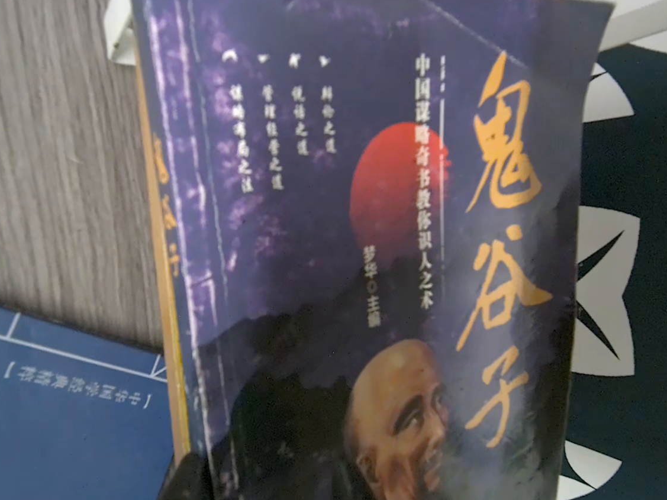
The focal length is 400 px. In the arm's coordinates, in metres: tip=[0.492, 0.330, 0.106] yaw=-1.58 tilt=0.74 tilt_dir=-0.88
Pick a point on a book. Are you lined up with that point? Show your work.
Book: pixel (361, 112)
Going straight down, the gripper lands at: (285, 474)
Offset right in the image: about 0.013 m
Offset up in the image: about 0.080 m
Image right, in the arm's axes = (cos(yaw), sin(yaw)) = (cos(-1.58), sin(-1.58)) = (-0.009, -1.000)
Image up, in the arm's axes = (-sin(yaw), cos(yaw)) = (1.000, -0.009)
Move = offset right * image right + offset up * image up = 0.013 * (-0.009, -1.000) + 0.080 * (1.000, -0.009) = (0.080, -0.014) m
Goal = tip + move = (0.492, 0.330) + (0.080, -0.014) = (0.572, 0.316) m
Length of the move = sqrt(0.080^2 + (-0.014)^2) = 0.081 m
Lined up (within 0.02 m)? 0.081 >= 0.02, so no
